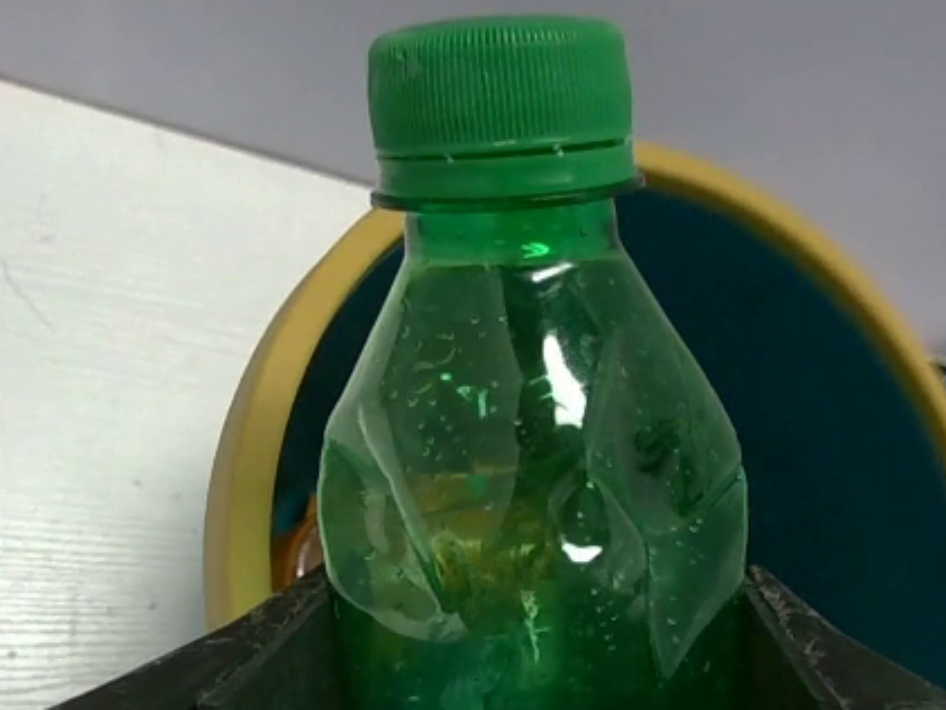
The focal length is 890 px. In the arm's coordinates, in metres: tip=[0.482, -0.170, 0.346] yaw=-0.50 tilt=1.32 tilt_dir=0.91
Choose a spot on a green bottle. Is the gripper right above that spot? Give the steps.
Green bottle: pixel (531, 565)
Going straight down, the gripper lands at: (549, 581)
Error right in the picture ≈ -0.021 m
Error up in the picture ≈ -0.009 m
Picture right, in the arm's axes = (cos(yaw), sin(yaw)) = (cos(-0.50), sin(-0.50)) = (0.878, -0.479)
Picture up, in the arm's axes = (-sin(yaw), cos(yaw)) = (0.479, 0.878)
Move = error right × picture right + error up × picture up = -0.021 × (0.878, -0.479) + (-0.009) × (0.479, 0.878) = (-0.023, 0.002) m
New position = tip + move = (0.482, -0.170) + (-0.023, 0.002) = (0.459, -0.168) m
Length of the move = √((-0.023)² + 0.002²) = 0.023 m
Lined up (within 0.02 m)? 0.023 ≥ 0.02, so no
